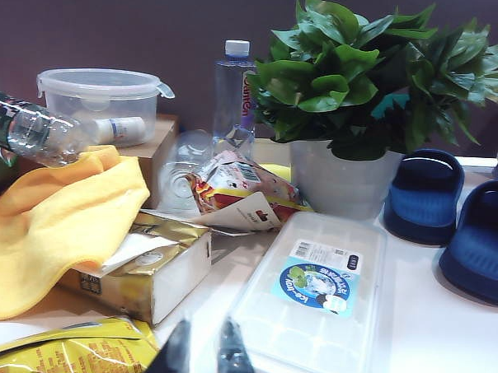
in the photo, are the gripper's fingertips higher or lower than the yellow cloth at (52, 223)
Lower
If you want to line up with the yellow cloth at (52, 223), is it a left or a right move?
Left
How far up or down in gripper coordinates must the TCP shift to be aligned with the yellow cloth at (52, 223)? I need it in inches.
Down by 6.0in
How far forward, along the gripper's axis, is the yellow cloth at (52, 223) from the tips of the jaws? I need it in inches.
9.3in
